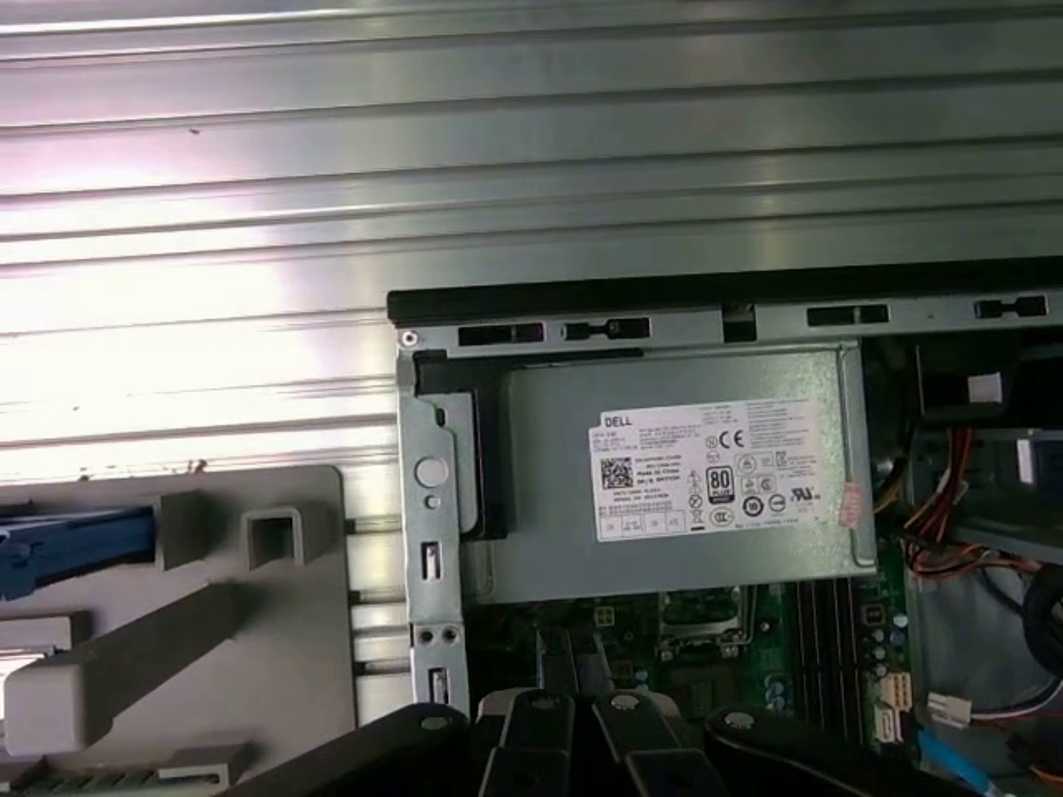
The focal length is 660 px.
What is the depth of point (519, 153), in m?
0.382
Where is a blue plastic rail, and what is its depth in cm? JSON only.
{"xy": [75, 543], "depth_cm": 26.9}
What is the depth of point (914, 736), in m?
0.344
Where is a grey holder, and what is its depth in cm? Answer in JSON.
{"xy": [249, 633], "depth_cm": 36.1}
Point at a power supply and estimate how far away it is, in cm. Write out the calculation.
Location: (681, 474)
Endpoints: (505, 482), (866, 453)
Span in the image = √((866 − 505)² + (482 − 453)²) = 362 px
Actual span ≈ 12.1 cm
Distance = focal length × actual span / span in the image = 660 × 12.1 / 362 = 22.1 cm
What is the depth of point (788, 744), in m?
0.098
